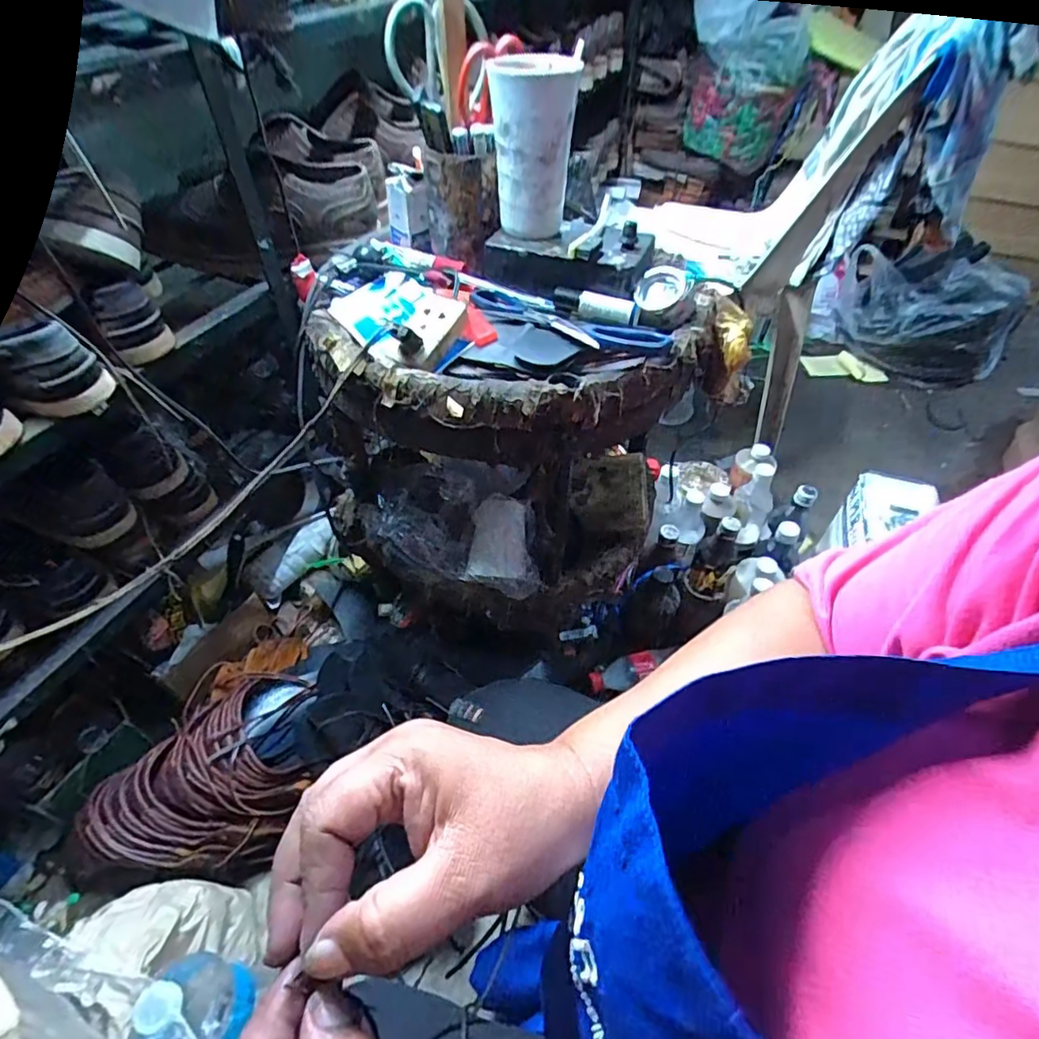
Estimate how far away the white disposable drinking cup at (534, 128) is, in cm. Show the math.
Edges: (534, 52), (550, 238)
True size: about 18.0 cm
Apparent size = sqrt((550 - 534)^2 + (238 - 52)^2) = 187 px
Focal length: about 570 px
Depth = focal length * true size / apparent size = 570 * 18.0 / 187 = 54.9 cm
